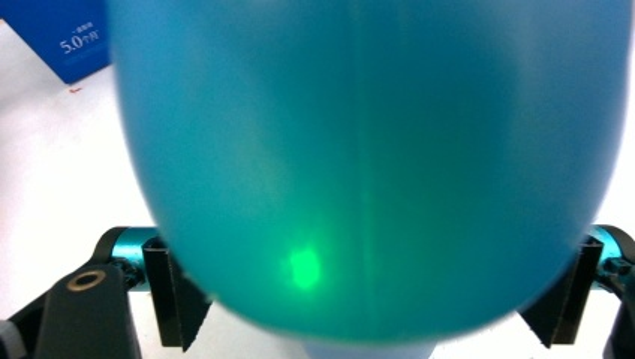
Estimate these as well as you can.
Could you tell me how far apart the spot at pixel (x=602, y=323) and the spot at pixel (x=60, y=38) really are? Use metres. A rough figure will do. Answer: 0.42 metres.
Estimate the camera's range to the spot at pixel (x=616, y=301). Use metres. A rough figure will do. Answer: 0.15 metres.
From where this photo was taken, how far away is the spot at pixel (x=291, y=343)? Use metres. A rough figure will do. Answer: 0.15 metres.
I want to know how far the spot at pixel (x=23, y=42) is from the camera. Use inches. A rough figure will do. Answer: 14 inches.
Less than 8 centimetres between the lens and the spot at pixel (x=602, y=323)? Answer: No.
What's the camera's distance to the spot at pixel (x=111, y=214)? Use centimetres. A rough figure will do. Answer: 21 centimetres.
